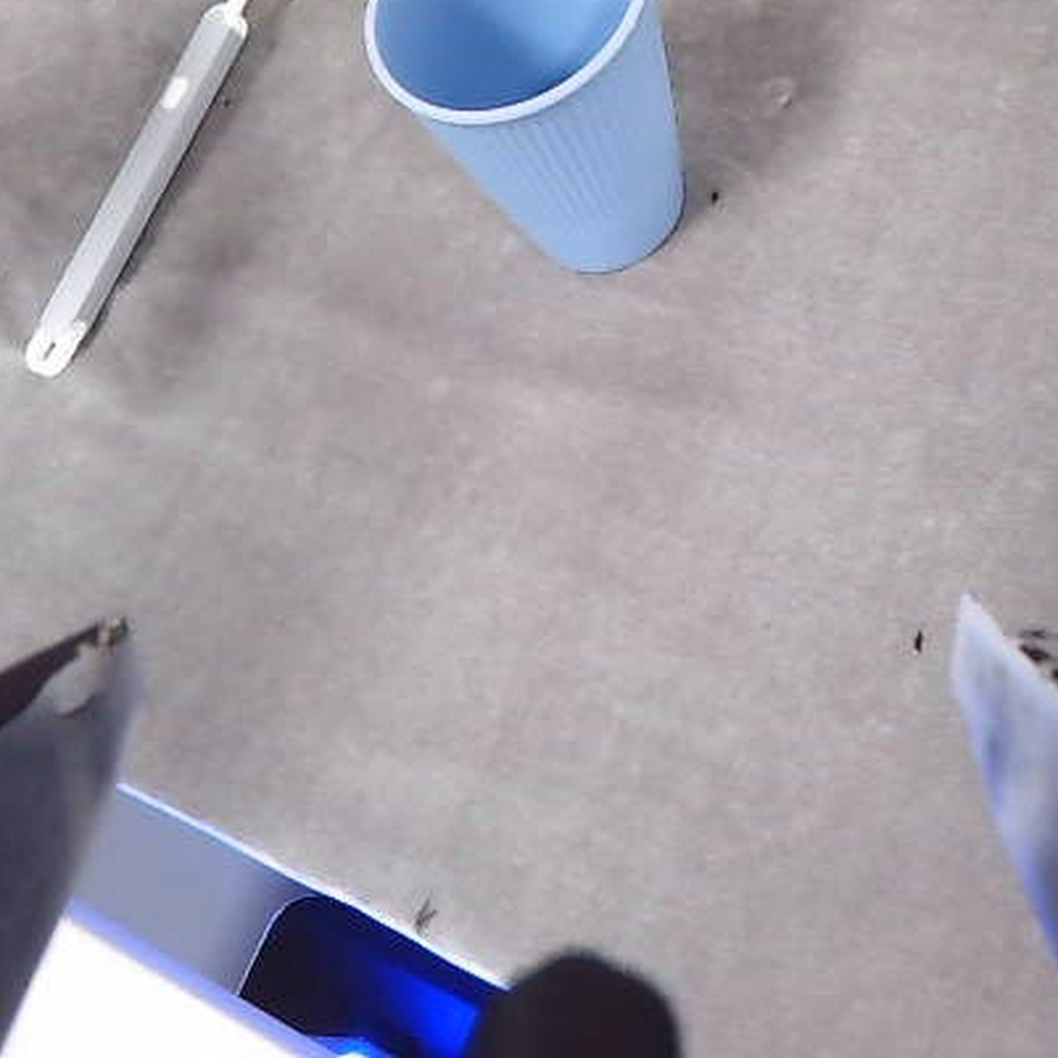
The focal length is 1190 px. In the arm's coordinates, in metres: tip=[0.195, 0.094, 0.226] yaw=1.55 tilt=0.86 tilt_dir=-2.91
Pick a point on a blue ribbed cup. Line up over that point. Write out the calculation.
Blue ribbed cup: pixel (513, 27)
Going straight down, the gripper lands at: (767, 863)
Error right in the picture ≈ -0.058 m
Error up in the picture ≈ 0.247 m
Picture right, in the arm's axes = (cos(yaw), sin(yaw)) = (cos(1.55), sin(1.55)) = (0.021, 1.000)
Picture up, in the arm's axes = (-sin(yaw), cos(yaw)) = (-1.000, 0.021)
Move = error right · picture right + error up · picture up = -0.058 · (0.021, 1.000) + 0.247 · (-1.000, 0.021) = (-0.248, -0.053) m
Target = tip + move = (0.195, 0.094) + (-0.248, -0.053) = (-0.053, 0.041) m
Distance to move = √((-0.248)² + (-0.053)²) = 0.254 m
Already lined up (within 0.02 m)? 0.254 ≥ 0.02, so no
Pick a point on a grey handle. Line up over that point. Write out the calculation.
Grey handle: pixel (188, 93)
Going straight down, the gripper lands at: (767, 863)
Error right in the picture ≈ -0.212 m
Error up in the picture ≈ 0.296 m
Picture right, in the arm's axes = (cos(yaw), sin(yaw)) = (cos(1.55), sin(1.55)) = (0.021, 1.000)
Picture up, in the arm's axes = (-sin(yaw), cos(yaw)) = (-1.000, 0.021)
Move = error right · picture right + error up · picture up = -0.212 · (0.021, 1.000) + 0.296 · (-1.000, 0.021) = (-0.300, -0.206) m
Target = tip + move = (0.195, 0.094) + (-0.300, -0.206) = (-0.105, -0.112) m
Distance to move = √((-0.300)² + (-0.206)²) = 0.364 m
Already lined up (within 0.02 m)? 0.364 ≥ 0.02, so no
